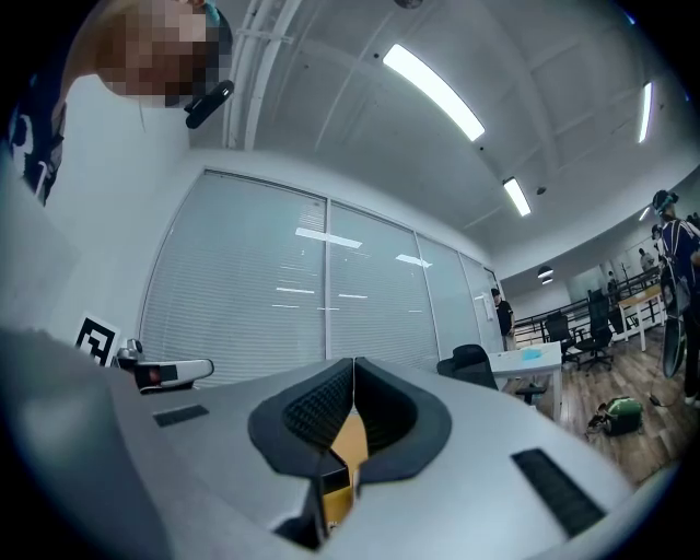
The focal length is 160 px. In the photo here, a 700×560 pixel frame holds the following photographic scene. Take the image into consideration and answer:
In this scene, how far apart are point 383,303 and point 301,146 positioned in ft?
6.090

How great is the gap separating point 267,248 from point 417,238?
1603mm

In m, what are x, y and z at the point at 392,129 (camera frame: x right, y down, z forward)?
(0.525, -2.009, 1.745)

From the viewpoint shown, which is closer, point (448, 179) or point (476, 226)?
point (448, 179)

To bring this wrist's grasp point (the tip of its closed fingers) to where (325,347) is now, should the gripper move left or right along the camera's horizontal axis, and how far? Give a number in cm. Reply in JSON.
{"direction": "left", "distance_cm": 16.0}

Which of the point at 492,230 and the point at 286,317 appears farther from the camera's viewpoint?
the point at 492,230

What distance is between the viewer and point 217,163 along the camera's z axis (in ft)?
3.137

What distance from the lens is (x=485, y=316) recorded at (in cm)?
223.2

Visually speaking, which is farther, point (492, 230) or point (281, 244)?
point (492, 230)

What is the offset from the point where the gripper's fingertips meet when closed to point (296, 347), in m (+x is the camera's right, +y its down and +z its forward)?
(-0.312, 0.338, 0.767)

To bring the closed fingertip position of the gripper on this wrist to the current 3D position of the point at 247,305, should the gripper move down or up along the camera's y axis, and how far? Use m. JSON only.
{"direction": "down", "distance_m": 0.097}

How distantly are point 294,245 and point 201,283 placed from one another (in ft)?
2.035

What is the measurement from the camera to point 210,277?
75.8 centimetres

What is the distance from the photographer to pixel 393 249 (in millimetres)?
1568

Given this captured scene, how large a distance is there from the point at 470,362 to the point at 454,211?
10.269 ft

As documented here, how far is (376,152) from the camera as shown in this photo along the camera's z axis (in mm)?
2041

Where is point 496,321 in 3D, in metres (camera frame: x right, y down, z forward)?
(2.673, 0.793, 2.471)

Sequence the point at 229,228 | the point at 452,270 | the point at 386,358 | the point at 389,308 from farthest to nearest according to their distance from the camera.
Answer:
the point at 452,270 → the point at 389,308 → the point at 386,358 → the point at 229,228

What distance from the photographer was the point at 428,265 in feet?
5.864

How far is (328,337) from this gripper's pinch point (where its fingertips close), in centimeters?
92.9

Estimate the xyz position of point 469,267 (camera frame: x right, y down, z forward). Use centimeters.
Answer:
(198.9, -19.2, 247.3)

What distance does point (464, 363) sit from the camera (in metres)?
1.067

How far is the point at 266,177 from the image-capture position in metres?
1.122

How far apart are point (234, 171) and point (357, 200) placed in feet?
3.741

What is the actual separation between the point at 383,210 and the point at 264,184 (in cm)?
122.1

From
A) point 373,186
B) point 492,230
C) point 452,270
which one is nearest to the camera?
point 373,186

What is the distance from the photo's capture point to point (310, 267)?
1.085 metres
